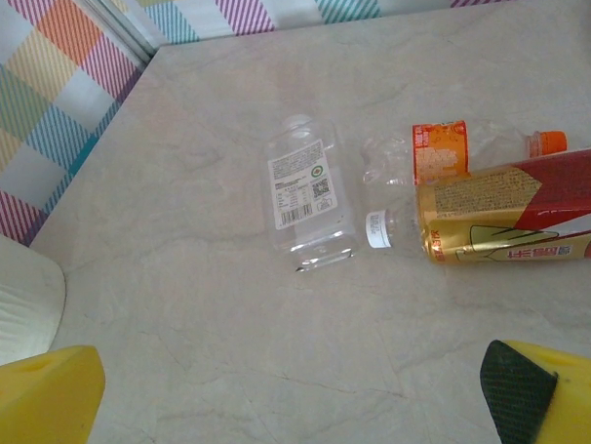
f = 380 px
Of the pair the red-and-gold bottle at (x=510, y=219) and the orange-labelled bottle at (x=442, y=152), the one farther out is the orange-labelled bottle.
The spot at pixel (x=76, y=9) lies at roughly 679 millimeters from the camera.
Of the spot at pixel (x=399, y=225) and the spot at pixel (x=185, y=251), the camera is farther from the spot at pixel (x=185, y=251).
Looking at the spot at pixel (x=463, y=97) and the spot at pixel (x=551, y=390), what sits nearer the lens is the spot at pixel (x=551, y=390).
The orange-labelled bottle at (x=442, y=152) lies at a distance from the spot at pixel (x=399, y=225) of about 77 millimeters.
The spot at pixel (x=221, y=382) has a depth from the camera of 355 millimeters.
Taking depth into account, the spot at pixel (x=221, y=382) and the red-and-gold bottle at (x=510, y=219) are 277 millimeters apart.
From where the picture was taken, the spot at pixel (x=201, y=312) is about 402 millimeters away.
